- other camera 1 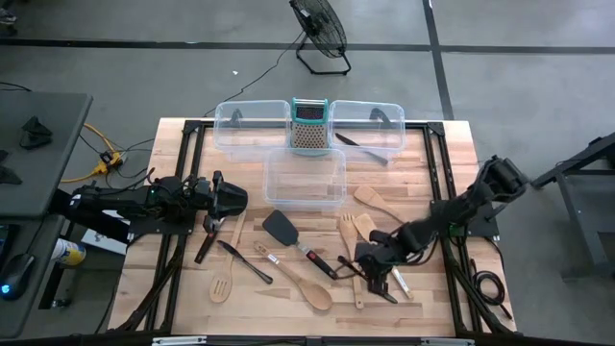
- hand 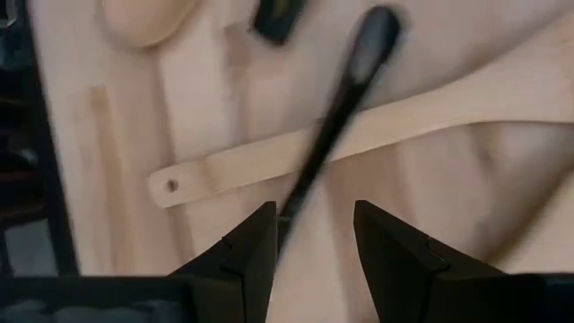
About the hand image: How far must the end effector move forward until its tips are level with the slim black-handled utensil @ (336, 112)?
56 mm.

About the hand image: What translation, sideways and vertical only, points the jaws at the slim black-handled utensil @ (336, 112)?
13 mm to the right; 26 mm up.

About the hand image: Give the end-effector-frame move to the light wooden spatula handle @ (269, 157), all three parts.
24 mm to the left; 0 mm up; 59 mm forward.

